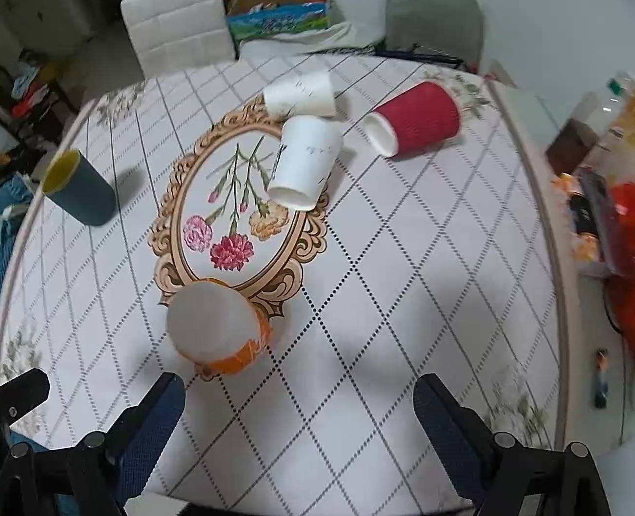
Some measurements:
Checking: how far is the surface at [263, 60] from the surface at [403, 269]? Tell me briefly. Answer: Around 48.2 centimeters.
How far into the scene is the surface at [350, 407], counting from the camera? Tell me briefly. Answer: 26.7 centimeters.
Could you estimate how far the surface at [403, 269] is from the camera? Tell me briefly. Answer: About 32.2 centimeters.
What distance is the surface at [290, 488] from the camera at? Tell me briefly. Answer: Maybe 23.2 centimeters.
What is the depth value of the surface at [263, 60]? Tell me briefly. Answer: Roughly 49.4 centimeters from the viewpoint.
Say the depth of the surface at [48, 278]. Tell me briefly. Answer: Somewhere near 32.8 centimeters.
